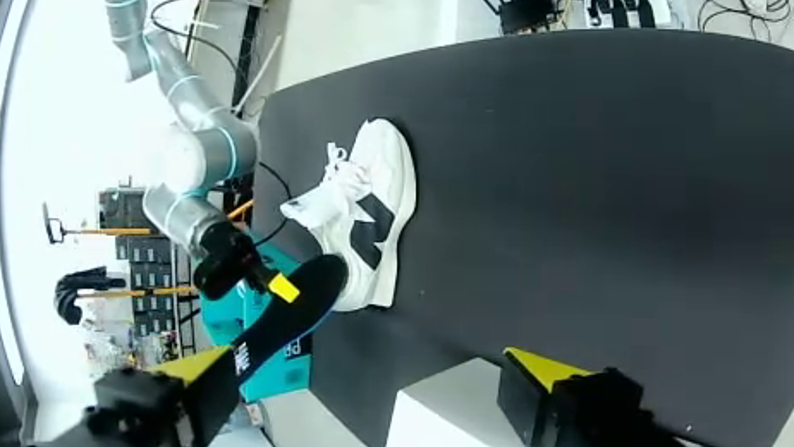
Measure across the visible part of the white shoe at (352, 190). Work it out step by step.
Actual size ≈ 22.0 cm
Edge pixels: (327, 145), (398, 274)
Size in pixels = sqrt((398 - 327)^2 + (274 - 145)^2) = 147 px
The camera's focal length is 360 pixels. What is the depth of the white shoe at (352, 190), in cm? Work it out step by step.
Depth = focal length * actual size / size in pixels = 360 * 22.0 / 147 = 53.9 cm
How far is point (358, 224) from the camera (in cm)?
49.2
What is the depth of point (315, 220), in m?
0.459
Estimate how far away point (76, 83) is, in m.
2.252
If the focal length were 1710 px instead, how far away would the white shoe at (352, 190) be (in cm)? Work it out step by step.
Depth = focal length * actual size / size in pixels = 1710 * 22.0 / 147 = 255.9 cm
